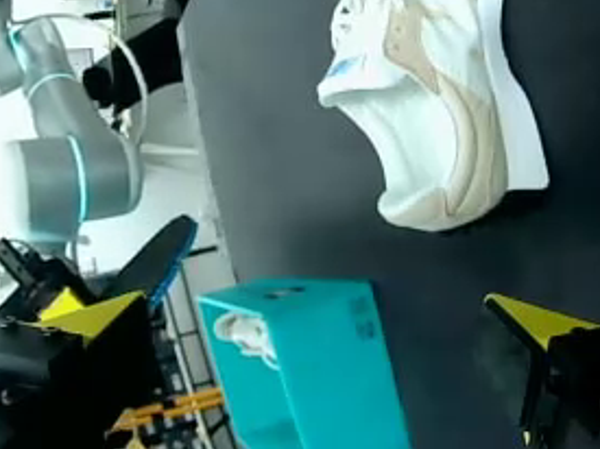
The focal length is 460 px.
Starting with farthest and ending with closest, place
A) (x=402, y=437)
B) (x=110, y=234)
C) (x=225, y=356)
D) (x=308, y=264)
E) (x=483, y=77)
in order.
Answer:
(x=110, y=234)
(x=225, y=356)
(x=308, y=264)
(x=402, y=437)
(x=483, y=77)

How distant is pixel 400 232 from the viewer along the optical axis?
1.578 ft

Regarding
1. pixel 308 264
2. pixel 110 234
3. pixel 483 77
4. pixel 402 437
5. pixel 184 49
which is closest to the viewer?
pixel 483 77

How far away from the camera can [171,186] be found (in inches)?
130.10

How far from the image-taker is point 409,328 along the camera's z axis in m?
0.505

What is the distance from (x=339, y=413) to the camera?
516 mm

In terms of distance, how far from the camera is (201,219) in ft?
11.108

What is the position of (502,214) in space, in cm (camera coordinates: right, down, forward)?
(16.4, -0.3, 35.2)

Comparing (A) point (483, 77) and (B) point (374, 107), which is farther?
(B) point (374, 107)

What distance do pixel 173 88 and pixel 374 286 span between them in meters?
3.311

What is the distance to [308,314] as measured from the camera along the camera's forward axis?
0.514 m

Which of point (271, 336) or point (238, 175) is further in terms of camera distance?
point (238, 175)

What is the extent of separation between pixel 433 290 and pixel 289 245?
0.332 meters

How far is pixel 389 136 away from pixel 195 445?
295.0 cm

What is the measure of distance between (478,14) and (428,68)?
0.072m

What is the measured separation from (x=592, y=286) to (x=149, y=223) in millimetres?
3203

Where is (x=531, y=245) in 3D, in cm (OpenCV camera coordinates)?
(18.0, 2.3, 33.2)

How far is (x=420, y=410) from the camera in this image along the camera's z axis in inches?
20.44

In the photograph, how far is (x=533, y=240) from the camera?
1.082ft

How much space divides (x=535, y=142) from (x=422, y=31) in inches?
4.55

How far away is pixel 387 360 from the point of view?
552mm

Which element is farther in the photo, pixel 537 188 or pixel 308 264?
pixel 308 264

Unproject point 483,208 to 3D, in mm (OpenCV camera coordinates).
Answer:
(124, -8, 296)
